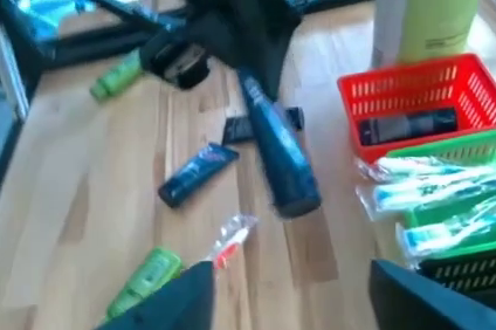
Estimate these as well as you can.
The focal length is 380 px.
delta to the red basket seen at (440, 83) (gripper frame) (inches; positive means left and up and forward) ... [-7.5, 1.5, 14.0]
